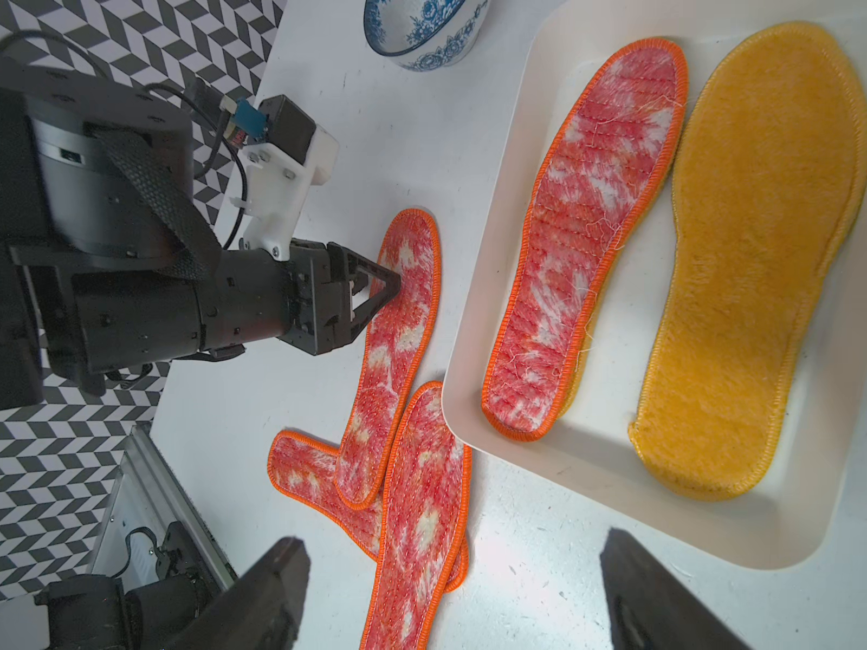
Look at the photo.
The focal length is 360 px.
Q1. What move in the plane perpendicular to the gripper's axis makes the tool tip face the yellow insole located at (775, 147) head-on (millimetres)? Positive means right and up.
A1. (179, 87)

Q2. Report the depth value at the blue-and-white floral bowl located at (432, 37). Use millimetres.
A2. 281

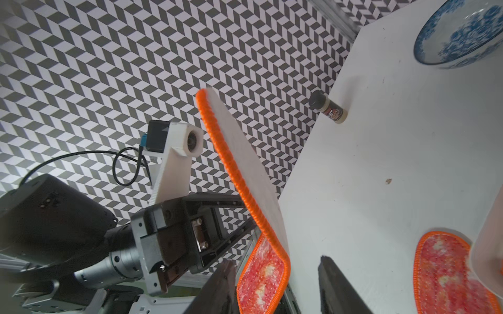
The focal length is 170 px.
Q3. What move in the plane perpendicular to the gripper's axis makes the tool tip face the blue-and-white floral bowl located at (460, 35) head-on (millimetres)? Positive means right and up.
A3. (310, 136)

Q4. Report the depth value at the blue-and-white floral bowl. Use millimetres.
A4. 278

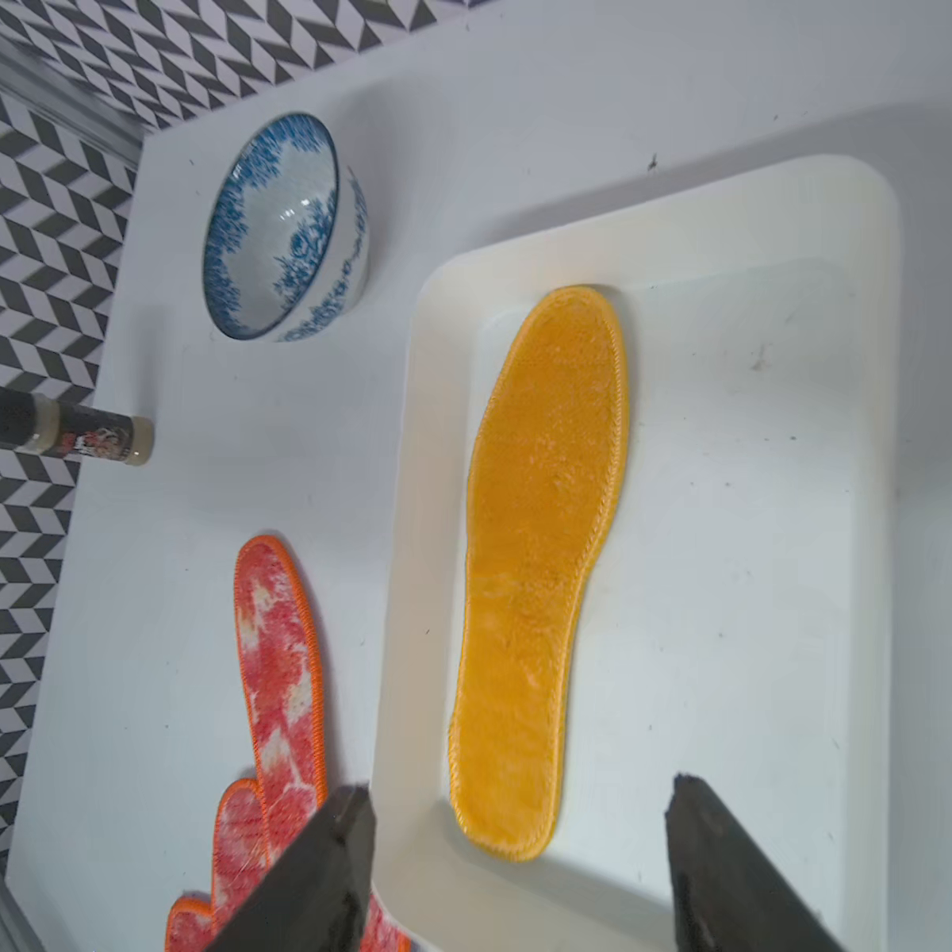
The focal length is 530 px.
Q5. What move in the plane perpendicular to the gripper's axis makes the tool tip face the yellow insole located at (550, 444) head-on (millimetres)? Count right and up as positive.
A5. (31, 1)

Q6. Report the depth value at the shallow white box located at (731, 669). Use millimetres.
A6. 197

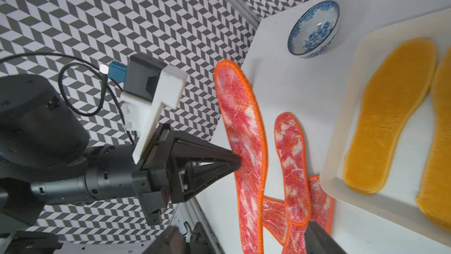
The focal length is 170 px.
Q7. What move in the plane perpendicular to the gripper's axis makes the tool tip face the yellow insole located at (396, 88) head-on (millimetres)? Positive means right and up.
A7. (254, 25)

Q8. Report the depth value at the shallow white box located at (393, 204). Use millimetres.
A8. 233

